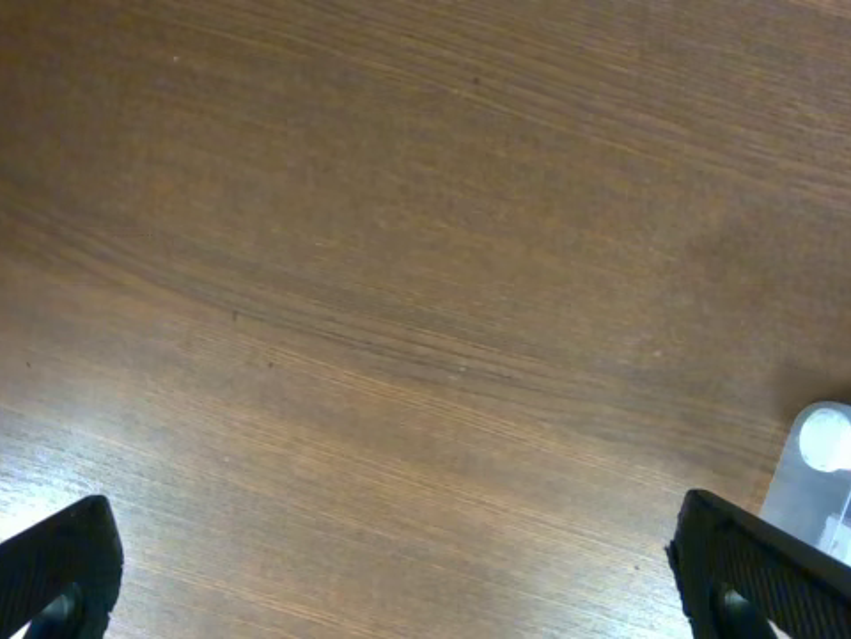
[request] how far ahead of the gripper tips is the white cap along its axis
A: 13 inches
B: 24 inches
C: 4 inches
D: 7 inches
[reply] D
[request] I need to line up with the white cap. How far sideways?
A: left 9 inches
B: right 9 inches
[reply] B
